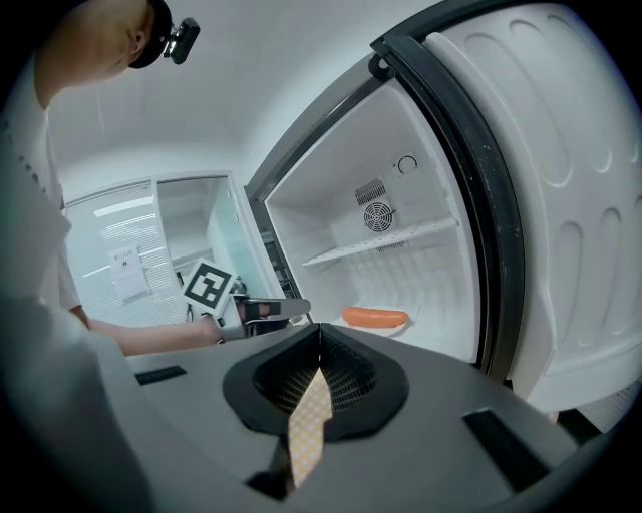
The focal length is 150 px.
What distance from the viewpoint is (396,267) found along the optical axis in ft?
1.316

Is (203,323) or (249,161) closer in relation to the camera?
(203,323)

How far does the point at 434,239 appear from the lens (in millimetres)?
315

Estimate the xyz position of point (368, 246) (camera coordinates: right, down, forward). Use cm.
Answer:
(8.4, -1.1, 26.5)

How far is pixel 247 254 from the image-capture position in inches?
70.17

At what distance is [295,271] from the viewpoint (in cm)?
38.7

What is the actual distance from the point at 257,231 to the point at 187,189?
41.74 inches

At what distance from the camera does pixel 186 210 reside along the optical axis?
162.8cm

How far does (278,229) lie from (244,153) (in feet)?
6.565

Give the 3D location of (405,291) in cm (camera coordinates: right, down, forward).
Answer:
(24.3, 11.0, 40.0)

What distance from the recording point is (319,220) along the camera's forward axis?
47.4cm

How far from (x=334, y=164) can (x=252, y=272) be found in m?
1.867

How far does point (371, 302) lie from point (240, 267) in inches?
83.47

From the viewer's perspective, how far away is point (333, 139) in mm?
205

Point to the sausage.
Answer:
(373, 318)

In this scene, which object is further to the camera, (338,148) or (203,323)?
(338,148)

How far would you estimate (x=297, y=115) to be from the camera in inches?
39.33

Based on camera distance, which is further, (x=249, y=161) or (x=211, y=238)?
(x=211, y=238)
